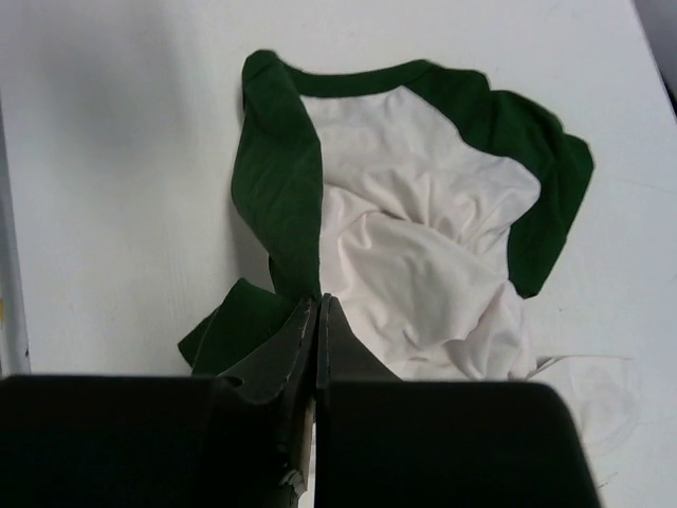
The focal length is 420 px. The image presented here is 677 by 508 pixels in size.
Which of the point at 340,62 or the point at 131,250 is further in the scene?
the point at 340,62

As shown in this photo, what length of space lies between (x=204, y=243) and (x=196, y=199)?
0.142 ft

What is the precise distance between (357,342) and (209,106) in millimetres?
372

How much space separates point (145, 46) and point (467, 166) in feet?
1.126

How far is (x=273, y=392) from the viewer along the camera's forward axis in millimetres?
68

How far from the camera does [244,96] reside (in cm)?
40.0

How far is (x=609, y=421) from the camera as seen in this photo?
39.8 cm

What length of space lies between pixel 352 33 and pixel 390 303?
0.291 metres

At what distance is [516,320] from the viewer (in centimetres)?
33.5

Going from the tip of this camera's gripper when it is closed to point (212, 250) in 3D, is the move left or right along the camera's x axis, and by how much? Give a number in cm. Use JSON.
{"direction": "left", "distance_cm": 11.0}

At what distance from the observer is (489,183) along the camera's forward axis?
0.384m

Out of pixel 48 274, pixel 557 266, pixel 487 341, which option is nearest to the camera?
pixel 487 341

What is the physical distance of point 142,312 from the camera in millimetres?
362

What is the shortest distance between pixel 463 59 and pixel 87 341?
0.467 meters

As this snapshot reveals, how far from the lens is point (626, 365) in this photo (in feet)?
1.353

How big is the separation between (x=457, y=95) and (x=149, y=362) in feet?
1.276

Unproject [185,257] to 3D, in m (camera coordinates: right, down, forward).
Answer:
(-0.139, -0.002, 0.375)

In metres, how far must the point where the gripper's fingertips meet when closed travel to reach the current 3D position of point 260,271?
0.241

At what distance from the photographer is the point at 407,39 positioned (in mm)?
445

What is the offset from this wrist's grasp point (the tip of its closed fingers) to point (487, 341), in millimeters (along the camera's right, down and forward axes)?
(124, 48, 178)

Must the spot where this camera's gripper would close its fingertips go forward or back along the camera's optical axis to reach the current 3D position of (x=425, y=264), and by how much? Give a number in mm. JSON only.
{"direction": "forward", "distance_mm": 191}

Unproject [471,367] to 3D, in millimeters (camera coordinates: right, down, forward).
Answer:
(111, 90, 348)

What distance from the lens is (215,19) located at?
0.421 meters

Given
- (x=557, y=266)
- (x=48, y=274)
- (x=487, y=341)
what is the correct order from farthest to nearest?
(x=557, y=266) → (x=48, y=274) → (x=487, y=341)

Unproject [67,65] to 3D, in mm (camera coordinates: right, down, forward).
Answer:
(-261, -187, 393)

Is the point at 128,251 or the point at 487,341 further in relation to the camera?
the point at 128,251

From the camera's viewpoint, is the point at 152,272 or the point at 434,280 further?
the point at 152,272
